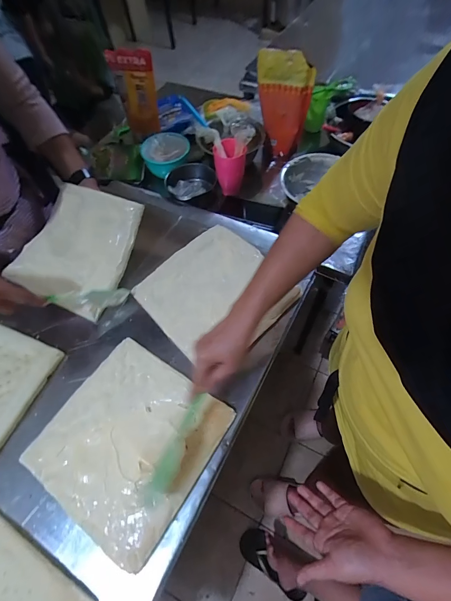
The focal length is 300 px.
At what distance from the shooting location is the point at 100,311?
1.991ft

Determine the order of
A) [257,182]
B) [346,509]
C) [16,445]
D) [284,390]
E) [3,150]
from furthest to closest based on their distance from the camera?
[284,390], [257,182], [3,150], [16,445], [346,509]

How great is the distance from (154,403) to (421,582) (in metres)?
0.39

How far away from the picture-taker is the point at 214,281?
24.18 inches

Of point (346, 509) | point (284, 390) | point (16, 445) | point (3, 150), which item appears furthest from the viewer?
point (284, 390)

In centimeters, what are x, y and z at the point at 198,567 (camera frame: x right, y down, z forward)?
(-8.9, 88.8, 101.2)

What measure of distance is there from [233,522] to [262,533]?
0.335 feet

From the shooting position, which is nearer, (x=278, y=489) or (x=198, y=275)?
(x=198, y=275)

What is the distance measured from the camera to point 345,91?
3.156 ft

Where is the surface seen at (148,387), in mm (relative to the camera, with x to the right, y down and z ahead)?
(-133, 151, 525)

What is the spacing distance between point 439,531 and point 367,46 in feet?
5.09

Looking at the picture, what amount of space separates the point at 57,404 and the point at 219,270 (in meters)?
0.39

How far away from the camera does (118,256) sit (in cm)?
63.0

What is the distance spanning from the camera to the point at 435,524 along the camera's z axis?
441 millimetres

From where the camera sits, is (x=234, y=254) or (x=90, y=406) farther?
(x=234, y=254)

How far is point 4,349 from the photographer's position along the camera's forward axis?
0.57 metres

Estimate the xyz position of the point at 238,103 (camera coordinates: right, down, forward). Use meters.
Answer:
(0.040, -0.605, 0.936)

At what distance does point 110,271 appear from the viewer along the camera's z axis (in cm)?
62.3

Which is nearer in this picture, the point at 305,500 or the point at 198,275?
the point at 305,500

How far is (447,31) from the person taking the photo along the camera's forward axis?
50.01 inches

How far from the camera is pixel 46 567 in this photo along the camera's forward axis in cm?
41.7

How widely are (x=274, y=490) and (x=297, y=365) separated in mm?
510

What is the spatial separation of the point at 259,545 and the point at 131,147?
4.385ft
